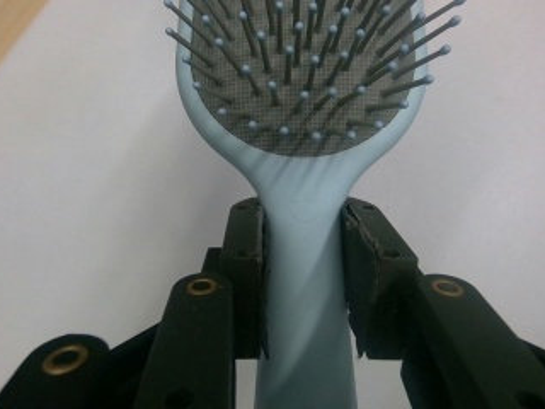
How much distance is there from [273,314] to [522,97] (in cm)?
21.0

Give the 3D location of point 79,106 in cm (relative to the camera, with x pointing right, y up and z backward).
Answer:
(-13.8, 7.0, -26.1)

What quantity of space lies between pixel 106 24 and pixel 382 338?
0.980 feet

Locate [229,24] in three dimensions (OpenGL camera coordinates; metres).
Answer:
(-0.011, 0.046, -0.094)

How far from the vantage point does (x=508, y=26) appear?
22.8 cm

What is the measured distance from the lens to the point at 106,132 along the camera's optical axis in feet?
0.83

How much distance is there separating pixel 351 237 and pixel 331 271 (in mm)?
10

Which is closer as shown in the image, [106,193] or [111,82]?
[106,193]

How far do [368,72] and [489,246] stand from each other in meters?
0.15

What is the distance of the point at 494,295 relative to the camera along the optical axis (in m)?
0.19

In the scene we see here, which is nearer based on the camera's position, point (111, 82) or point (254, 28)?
point (254, 28)

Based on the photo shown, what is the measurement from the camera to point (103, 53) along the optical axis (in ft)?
0.89

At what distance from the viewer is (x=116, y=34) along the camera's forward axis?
0.898 ft

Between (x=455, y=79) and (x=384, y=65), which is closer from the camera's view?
(x=384, y=65)

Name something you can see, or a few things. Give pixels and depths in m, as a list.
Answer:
- light blue hairbrush (309, 128): 0.095 m

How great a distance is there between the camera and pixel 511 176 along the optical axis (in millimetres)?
203

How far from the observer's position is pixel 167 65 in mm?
259

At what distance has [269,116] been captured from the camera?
0.313 feet
